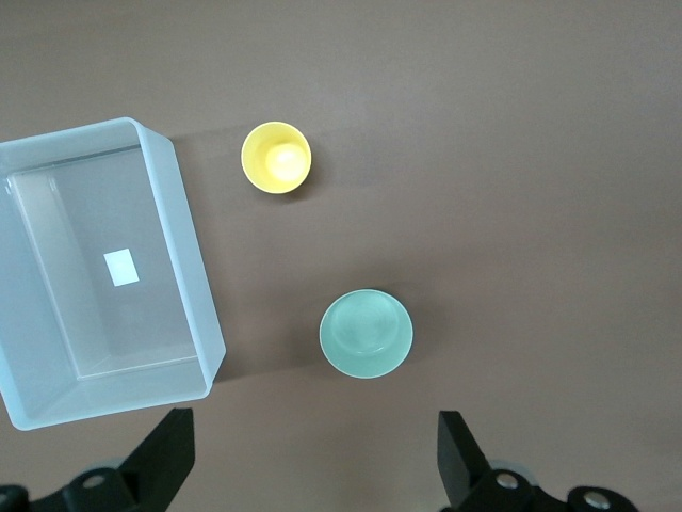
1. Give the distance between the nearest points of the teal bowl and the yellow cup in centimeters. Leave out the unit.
16
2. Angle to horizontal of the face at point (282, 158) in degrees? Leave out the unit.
5
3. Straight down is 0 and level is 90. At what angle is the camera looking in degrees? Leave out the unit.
10
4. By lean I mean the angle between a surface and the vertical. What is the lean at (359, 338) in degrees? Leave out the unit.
89
